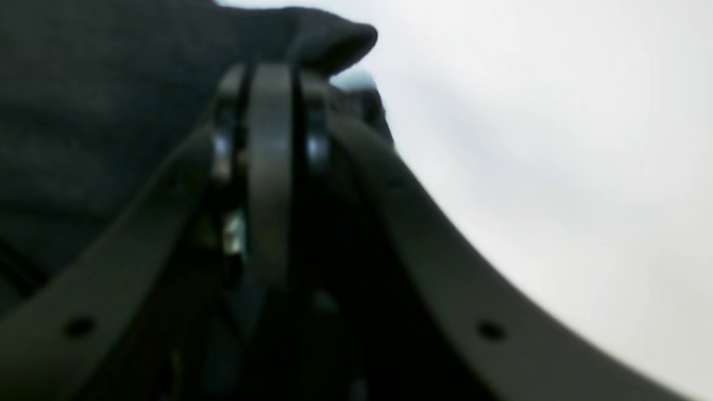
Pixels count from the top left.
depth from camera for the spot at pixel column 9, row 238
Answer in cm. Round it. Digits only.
15
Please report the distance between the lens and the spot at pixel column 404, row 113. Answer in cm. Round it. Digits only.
17
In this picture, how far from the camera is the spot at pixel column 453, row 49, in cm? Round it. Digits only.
17
